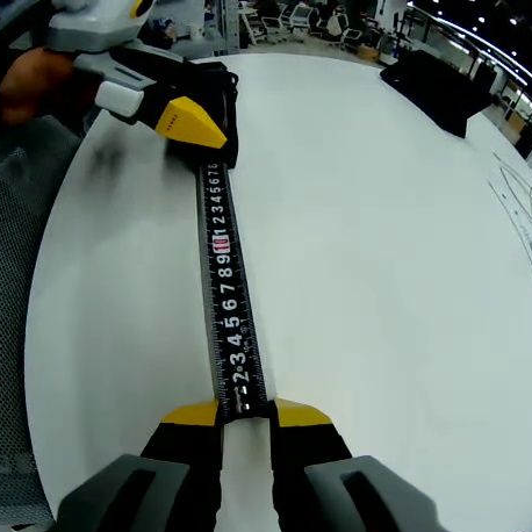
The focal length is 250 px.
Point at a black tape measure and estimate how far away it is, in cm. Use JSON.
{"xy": [234, 343], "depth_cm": 12.4}
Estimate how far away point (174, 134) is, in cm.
14.4
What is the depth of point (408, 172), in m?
0.196
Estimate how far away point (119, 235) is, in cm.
17.3
